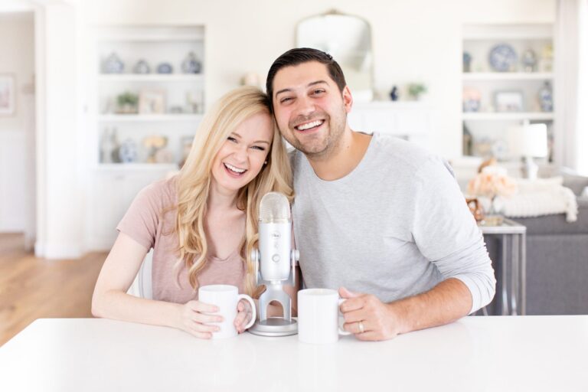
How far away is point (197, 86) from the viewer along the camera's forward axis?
7.29 m

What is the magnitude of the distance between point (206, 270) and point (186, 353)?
20.4 inches

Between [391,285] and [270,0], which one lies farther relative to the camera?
[270,0]

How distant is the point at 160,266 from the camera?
1.66 meters

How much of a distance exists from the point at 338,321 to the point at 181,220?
0.58 m

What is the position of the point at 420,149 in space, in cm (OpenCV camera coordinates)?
(33, -12, 165)

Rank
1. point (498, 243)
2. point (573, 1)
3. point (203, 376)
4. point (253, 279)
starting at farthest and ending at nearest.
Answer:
point (573, 1), point (498, 243), point (253, 279), point (203, 376)

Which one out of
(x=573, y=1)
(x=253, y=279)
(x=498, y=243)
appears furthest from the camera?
(x=573, y=1)

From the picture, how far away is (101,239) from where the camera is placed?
6.94m

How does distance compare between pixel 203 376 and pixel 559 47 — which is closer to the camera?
pixel 203 376

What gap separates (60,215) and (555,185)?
475 centimetres

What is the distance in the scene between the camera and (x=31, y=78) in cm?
838

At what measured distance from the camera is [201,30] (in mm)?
7160

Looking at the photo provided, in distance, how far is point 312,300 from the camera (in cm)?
120

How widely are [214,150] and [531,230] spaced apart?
2482 millimetres

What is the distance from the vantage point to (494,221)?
3365 mm

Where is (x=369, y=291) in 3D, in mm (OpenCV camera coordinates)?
(201, 254, 1672)

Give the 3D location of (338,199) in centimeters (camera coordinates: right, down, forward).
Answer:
(11, 1, 163)

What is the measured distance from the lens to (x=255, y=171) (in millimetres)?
1638

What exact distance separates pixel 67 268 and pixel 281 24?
3.41 metres

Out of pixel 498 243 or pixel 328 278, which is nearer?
pixel 328 278

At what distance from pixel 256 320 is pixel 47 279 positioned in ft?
14.5

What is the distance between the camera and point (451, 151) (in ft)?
22.8
